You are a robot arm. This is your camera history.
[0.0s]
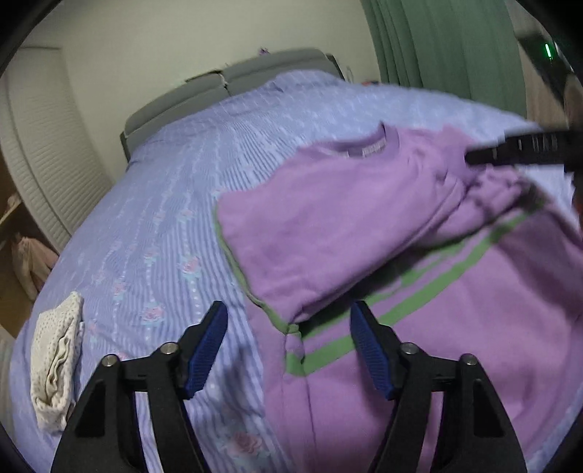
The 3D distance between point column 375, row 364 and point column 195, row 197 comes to 29.6 cm.
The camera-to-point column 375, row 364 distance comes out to 7.3 cm.
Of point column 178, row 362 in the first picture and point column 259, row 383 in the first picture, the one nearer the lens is point column 178, row 362 in the first picture.
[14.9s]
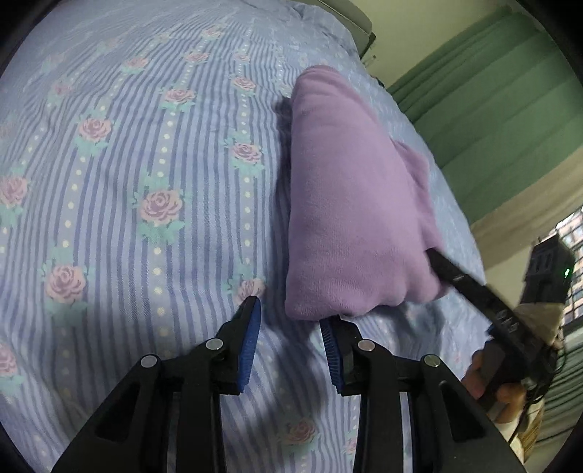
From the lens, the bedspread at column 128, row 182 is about 8.0 cm away.
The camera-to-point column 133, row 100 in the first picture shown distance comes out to 120.8 cm.
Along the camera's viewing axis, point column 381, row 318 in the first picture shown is 10.9 cm out.
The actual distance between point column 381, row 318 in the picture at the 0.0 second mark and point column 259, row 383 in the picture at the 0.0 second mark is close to 7.6 cm.
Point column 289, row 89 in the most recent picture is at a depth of 20.9 cm.
